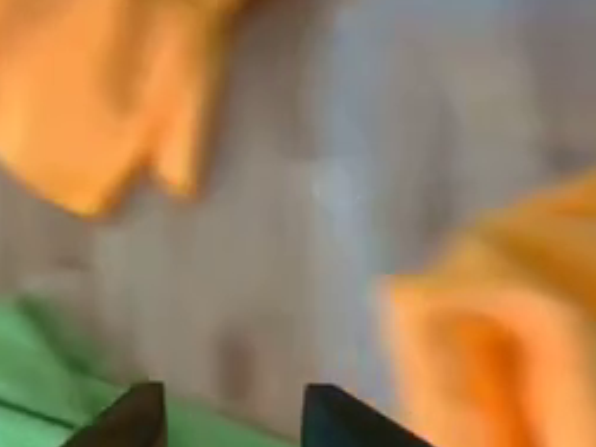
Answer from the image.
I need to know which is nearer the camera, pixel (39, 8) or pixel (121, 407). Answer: pixel (121, 407)
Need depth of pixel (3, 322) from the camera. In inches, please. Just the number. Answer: 13.8
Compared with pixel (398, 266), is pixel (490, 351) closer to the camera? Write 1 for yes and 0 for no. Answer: 1
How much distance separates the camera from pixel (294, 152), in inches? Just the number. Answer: 15.6
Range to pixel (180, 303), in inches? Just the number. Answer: 14.9
